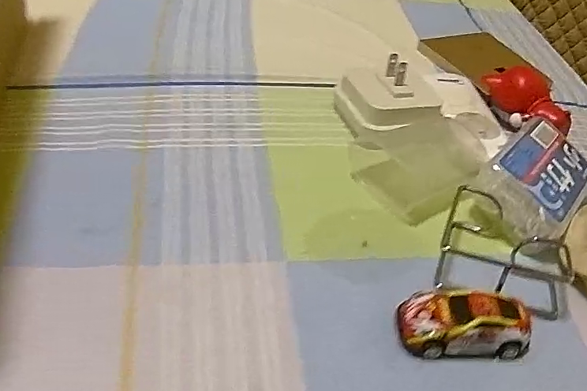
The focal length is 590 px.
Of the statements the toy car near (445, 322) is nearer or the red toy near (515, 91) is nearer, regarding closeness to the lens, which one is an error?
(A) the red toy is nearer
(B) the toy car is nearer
(A) the red toy is nearer
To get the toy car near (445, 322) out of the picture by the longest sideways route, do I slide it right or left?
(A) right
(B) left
(B) left
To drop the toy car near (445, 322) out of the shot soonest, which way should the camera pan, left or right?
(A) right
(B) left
(B) left
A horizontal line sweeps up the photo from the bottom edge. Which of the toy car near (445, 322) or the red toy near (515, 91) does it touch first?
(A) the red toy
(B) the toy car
(B) the toy car
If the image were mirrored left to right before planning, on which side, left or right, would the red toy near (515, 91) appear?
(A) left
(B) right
(A) left
